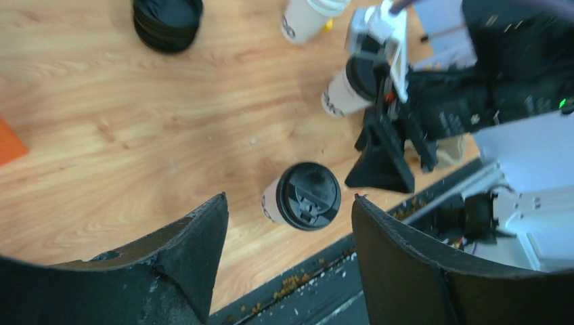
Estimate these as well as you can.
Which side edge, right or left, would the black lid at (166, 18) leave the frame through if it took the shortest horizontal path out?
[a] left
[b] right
a
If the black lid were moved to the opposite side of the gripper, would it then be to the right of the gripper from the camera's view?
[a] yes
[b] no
a
